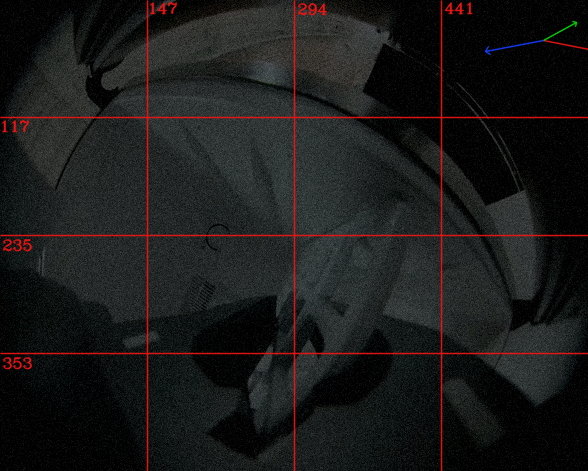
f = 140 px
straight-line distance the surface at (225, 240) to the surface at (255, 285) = 0.093 m
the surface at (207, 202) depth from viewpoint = 0.216 m
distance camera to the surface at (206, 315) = 0.053 m
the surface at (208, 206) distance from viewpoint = 0.222 m
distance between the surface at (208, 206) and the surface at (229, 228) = 0.056 m
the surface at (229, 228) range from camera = 0.230 m
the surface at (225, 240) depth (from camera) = 0.227 m
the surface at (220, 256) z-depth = 0.222 m
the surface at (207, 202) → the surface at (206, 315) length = 0.215 m
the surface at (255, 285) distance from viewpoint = 0.217 m
